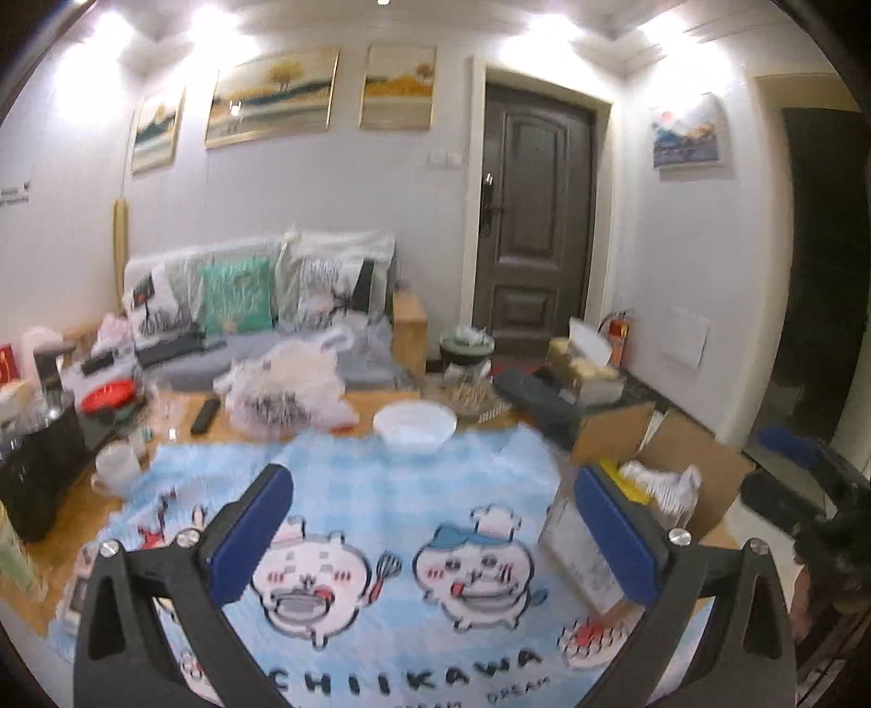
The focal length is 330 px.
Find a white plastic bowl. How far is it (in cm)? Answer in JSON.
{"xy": [409, 426], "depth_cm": 60.1}
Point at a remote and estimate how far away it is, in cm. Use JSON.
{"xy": [207, 414], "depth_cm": 58.0}
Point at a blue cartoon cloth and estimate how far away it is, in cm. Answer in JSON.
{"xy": [403, 581], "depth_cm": 31.4}
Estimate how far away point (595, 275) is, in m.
2.094
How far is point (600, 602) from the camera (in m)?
0.240
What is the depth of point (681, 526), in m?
0.252
